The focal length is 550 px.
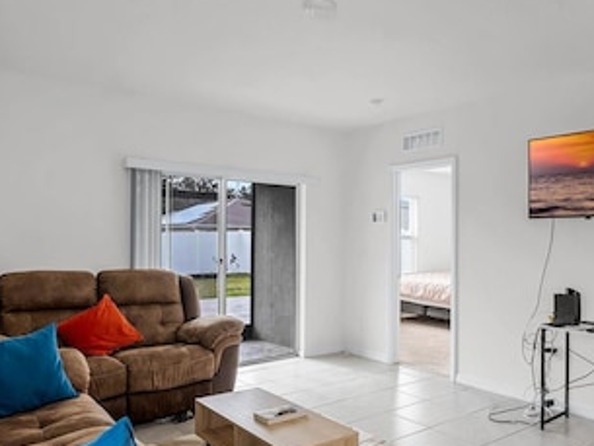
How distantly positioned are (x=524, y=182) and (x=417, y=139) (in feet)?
4.47

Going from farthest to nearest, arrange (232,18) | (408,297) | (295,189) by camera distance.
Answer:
(408,297), (295,189), (232,18)

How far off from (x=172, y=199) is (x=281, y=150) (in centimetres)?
125

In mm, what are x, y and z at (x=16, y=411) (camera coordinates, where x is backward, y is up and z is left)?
(-2973, -972, 1391)

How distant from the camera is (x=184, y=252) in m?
5.58

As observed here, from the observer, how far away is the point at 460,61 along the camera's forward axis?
3796mm

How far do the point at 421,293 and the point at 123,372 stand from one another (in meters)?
5.35

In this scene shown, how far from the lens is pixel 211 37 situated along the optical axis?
3.64 meters

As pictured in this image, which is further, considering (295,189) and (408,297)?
(408,297)

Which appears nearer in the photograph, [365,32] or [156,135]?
[365,32]

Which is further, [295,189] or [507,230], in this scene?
[295,189]

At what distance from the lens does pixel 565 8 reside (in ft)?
9.39

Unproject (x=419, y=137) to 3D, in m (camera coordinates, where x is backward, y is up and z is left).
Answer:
(-5.32, 0.84, -1.24)

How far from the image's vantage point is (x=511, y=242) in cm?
434

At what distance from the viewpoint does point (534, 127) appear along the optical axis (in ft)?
13.8

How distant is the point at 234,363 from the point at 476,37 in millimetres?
2977

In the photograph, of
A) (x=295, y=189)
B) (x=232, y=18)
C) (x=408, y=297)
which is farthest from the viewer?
(x=408, y=297)

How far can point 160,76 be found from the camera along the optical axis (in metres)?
4.56

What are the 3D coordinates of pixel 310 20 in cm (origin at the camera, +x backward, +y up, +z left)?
(-326, 115, -11)

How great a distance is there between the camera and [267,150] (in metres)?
5.86

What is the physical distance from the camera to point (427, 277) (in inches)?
338

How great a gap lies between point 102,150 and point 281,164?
175 cm

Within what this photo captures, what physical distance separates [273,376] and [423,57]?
3220 mm
